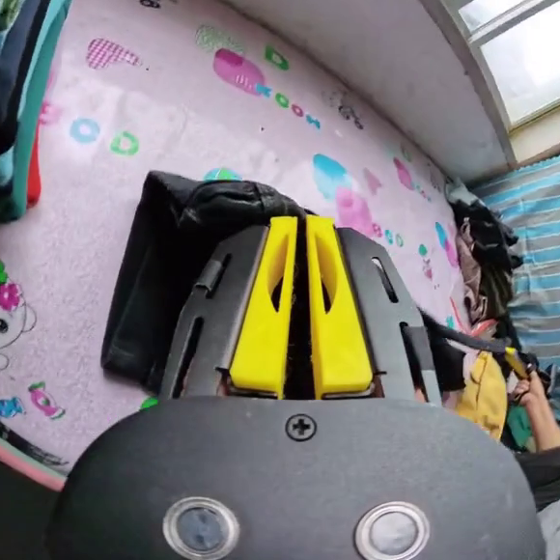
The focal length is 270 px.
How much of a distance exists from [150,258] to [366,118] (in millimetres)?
1093

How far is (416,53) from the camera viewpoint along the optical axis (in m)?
0.774

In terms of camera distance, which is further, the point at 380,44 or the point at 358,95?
the point at 358,95

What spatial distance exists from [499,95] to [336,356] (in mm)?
2132

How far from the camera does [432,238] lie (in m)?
1.116

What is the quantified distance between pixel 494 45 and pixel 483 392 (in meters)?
1.843

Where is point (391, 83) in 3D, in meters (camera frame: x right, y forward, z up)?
(0.512, 0.953, 0.872)

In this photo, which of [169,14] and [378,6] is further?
[378,6]

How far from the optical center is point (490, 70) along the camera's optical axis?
0.989m

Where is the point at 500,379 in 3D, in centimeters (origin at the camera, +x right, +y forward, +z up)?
(110.4, 109.1, -57.8)

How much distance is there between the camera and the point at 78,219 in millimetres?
320

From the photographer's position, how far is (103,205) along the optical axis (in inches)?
13.63

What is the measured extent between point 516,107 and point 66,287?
8.409 feet

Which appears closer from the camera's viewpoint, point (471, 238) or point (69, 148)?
point (69, 148)

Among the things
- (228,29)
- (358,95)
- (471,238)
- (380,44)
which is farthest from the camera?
(471,238)

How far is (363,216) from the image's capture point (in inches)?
30.58

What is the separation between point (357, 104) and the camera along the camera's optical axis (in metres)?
1.000

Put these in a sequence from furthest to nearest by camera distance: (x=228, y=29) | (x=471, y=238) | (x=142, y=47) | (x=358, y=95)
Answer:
(x=471, y=238), (x=358, y=95), (x=228, y=29), (x=142, y=47)

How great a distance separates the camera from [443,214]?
53.09 inches

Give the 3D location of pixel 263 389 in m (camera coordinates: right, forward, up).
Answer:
(-0.004, 0.068, -0.028)

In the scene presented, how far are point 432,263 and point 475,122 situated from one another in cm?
94.8

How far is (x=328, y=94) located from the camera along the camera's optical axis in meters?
0.854

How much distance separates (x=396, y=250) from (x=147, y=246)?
2.511ft
